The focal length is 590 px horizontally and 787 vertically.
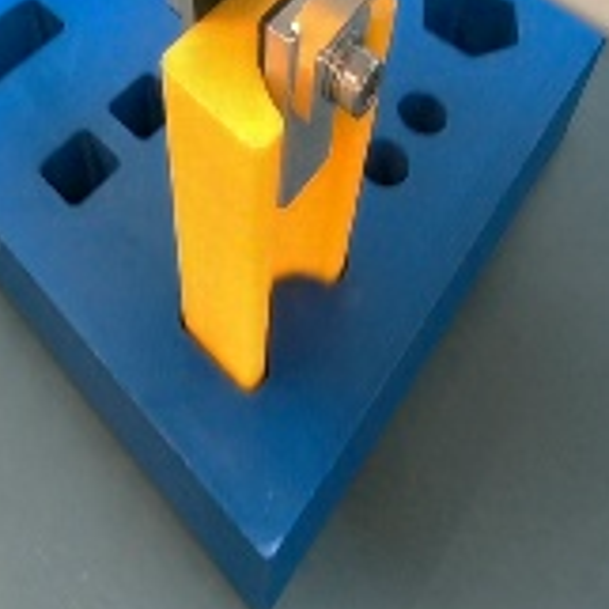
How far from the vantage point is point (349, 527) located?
0.681ft

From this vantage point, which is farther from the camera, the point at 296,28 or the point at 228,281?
the point at 228,281

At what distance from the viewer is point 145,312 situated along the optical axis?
178 mm

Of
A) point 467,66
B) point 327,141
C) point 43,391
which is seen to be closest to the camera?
point 327,141

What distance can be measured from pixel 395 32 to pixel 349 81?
151 millimetres

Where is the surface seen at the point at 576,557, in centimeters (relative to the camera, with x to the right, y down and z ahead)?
(8.9, 6.2, 21.2)

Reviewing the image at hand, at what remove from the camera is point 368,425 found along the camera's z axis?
0.18m

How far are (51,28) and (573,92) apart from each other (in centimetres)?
22.3

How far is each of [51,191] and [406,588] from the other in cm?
15.6

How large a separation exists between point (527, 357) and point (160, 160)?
15.3cm

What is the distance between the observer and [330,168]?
16.2 cm

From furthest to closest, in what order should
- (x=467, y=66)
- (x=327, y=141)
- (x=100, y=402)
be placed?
1. (x=467, y=66)
2. (x=100, y=402)
3. (x=327, y=141)

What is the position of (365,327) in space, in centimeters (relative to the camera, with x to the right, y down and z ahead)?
(1.8, 0.5, 18.3)

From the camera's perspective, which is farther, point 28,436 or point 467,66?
point 467,66

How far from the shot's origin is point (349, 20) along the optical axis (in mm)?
107

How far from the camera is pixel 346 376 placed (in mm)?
175

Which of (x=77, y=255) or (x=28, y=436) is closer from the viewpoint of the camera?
(x=77, y=255)

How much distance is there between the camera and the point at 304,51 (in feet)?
0.36

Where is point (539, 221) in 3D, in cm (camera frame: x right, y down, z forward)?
(10.3, -2.8, 27.7)

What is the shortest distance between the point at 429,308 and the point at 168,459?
0.283 feet

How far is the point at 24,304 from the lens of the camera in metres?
0.21

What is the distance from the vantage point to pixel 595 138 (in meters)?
0.30

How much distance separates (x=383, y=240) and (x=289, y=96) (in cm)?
8.7
